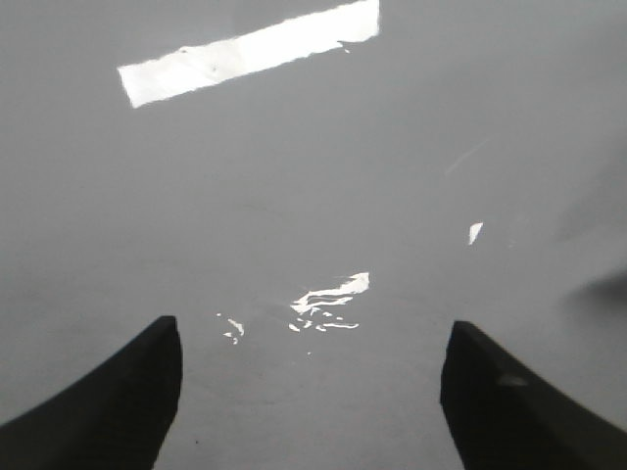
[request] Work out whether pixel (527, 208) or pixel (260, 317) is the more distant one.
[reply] pixel (527, 208)
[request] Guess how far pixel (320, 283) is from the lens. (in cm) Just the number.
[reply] 23.4
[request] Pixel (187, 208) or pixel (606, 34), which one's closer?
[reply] pixel (187, 208)
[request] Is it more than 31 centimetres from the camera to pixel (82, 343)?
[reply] no
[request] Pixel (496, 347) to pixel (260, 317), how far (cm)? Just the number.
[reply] 13.9
